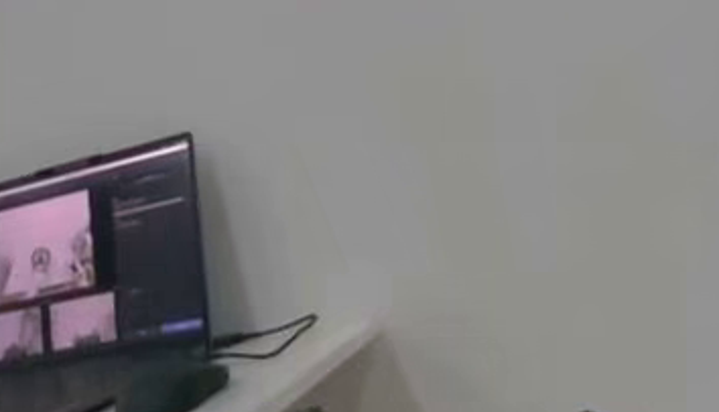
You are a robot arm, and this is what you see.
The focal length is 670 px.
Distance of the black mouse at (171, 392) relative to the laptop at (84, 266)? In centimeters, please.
37.1 cm.
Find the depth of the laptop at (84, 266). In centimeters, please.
81.7 cm.
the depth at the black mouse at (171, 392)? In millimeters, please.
501 mm.
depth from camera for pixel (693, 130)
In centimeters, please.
63.3 cm.
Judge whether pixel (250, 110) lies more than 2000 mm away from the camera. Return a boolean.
False
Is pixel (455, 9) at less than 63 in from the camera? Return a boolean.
True
